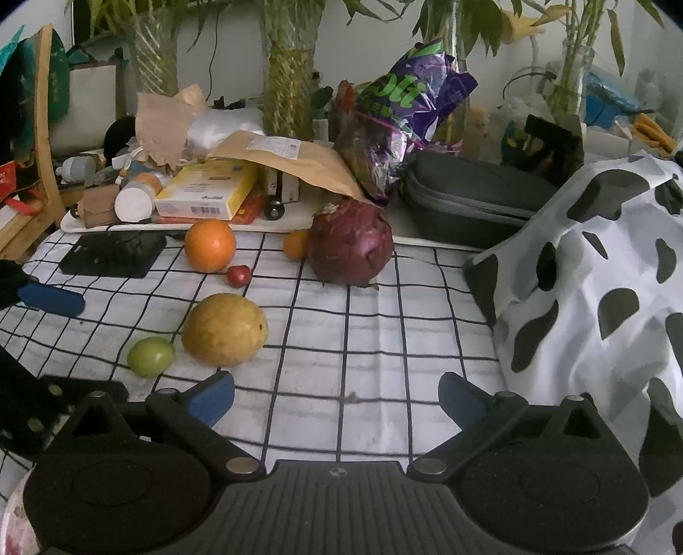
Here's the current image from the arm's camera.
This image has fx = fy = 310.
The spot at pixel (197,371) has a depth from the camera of 22 cm.
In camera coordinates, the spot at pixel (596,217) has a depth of 21 cm.
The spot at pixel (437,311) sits 27 cm from the camera.
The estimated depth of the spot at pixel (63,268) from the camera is 29 cm.
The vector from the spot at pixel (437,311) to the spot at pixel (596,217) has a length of 18 cm.
